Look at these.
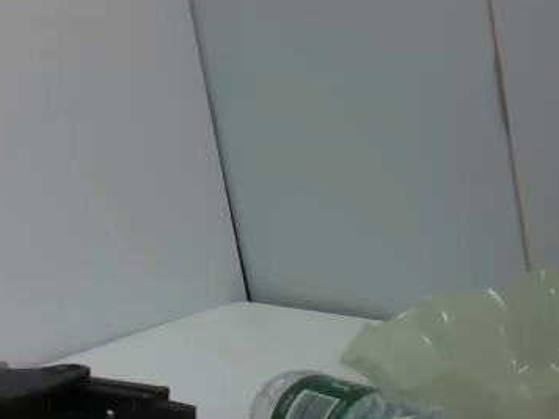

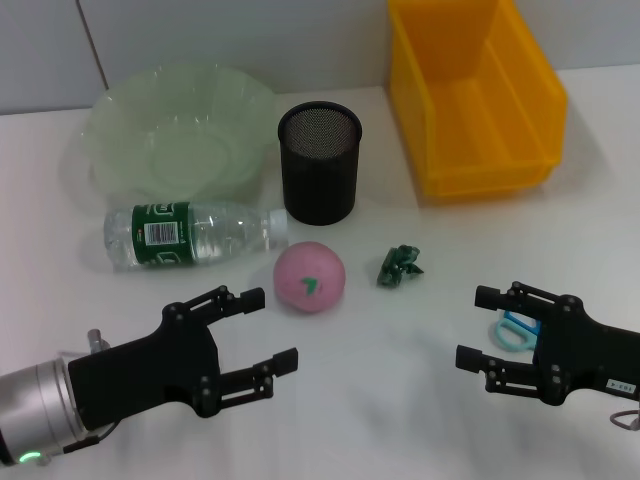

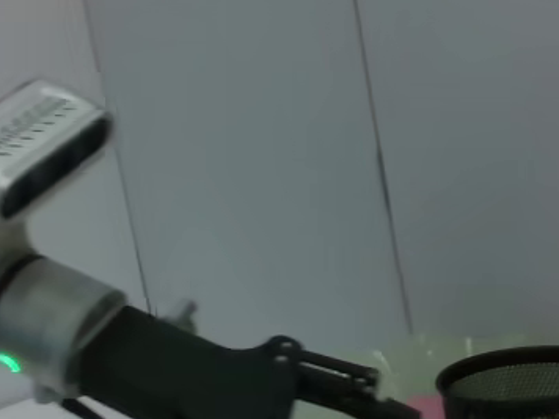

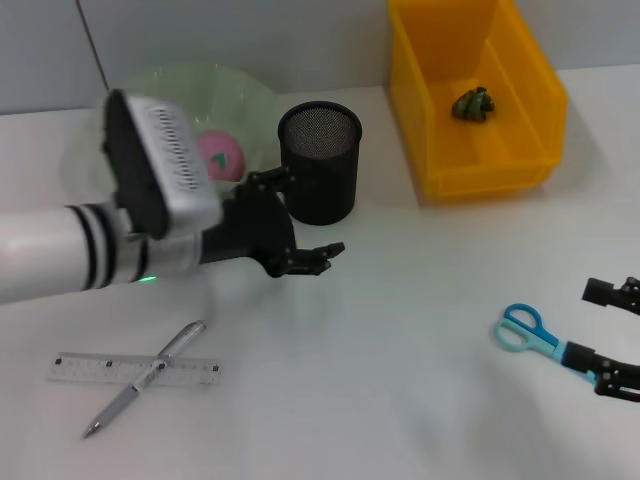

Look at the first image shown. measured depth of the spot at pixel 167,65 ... 96 cm
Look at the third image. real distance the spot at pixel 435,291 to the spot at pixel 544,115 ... 17 cm
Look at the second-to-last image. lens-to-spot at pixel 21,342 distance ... 44 cm
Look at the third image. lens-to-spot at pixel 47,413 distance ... 91 cm
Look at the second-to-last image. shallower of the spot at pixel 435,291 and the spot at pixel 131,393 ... The spot at pixel 131,393
